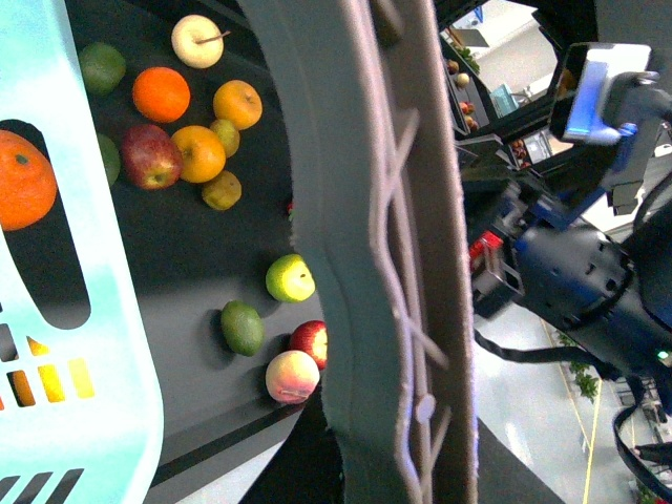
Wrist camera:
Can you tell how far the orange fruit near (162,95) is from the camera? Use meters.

About 0.580 m.

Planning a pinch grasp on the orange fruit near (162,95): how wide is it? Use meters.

About 0.076 m.

